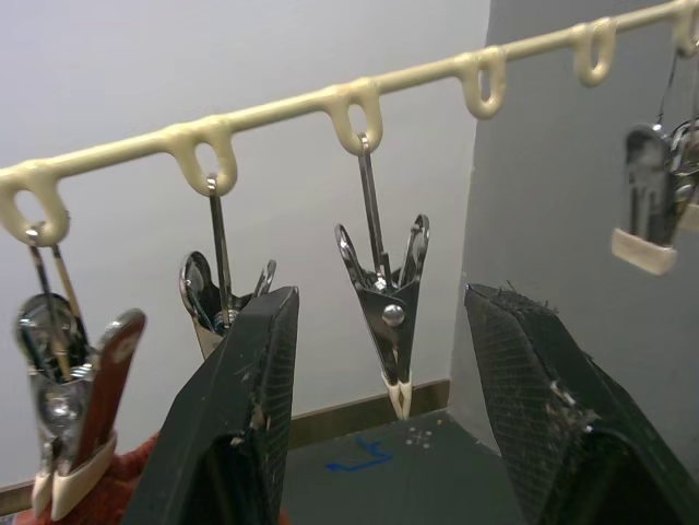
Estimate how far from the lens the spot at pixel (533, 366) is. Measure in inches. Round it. Approximately 3 inches
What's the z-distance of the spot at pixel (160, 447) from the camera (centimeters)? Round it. Approximately 6 centimeters
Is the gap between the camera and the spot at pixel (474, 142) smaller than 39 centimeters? No
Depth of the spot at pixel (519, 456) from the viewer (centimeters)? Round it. Approximately 7 centimeters
